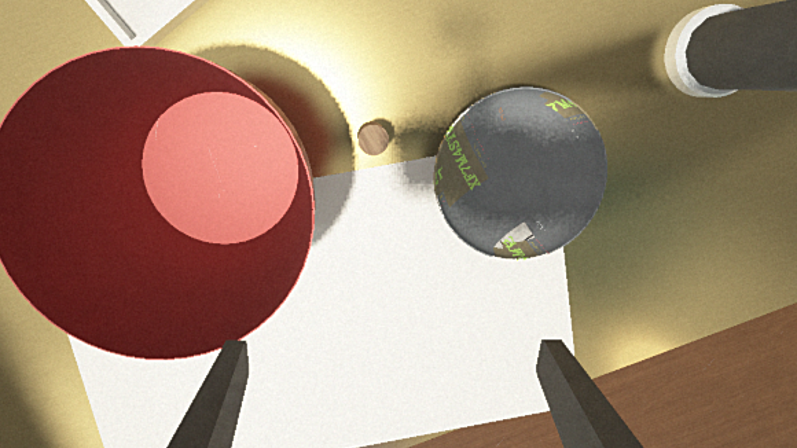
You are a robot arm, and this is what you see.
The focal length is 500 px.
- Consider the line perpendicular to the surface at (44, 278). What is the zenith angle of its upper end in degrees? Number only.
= 86
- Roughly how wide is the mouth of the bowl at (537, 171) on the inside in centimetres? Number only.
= 17
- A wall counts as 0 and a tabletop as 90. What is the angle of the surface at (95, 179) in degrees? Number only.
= 11
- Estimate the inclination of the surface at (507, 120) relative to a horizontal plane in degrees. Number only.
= 27
